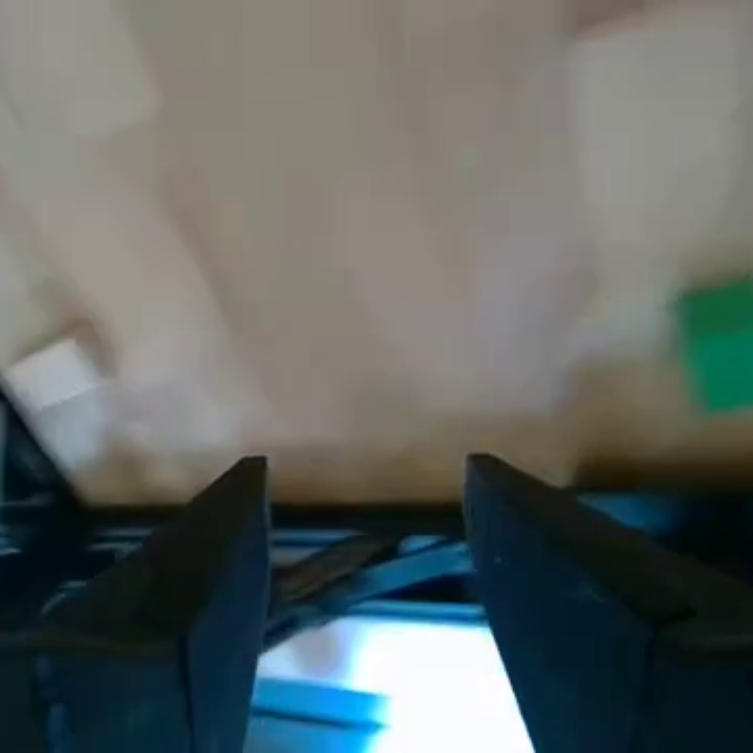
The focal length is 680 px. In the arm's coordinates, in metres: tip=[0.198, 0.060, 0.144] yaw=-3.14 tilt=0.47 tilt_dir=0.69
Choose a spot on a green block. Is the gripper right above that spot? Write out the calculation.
Green block: pixel (735, 341)
Where the gripper would land: (515, 158)
Gap right in the image ≈ 0.081 m
Gap up in the image ≈ -0.044 m
Image right, in the arm's axes = (cos(yaw), sin(yaw)) = (cos(-3.14), sin(-3.14)) = (-1.000, -0.002)
Image up, in the arm's axes = (-sin(yaw), cos(yaw)) = (0.002, -1.000)
Move = gap right * image right + gap up * image up = 0.081 * (-1.000, -0.002) + (-0.044) * (0.002, -1.000) = (-0.081, 0.044) m
Goal = tip + move = (0.198, 0.060) + (-0.081, 0.044) = (0.117, 0.104) m
Distance to move = sqrt((-0.081)^2 + 0.044^2) = 0.092 m
Lined up (within 0.02 m)? 0.092 >= 0.02, so no
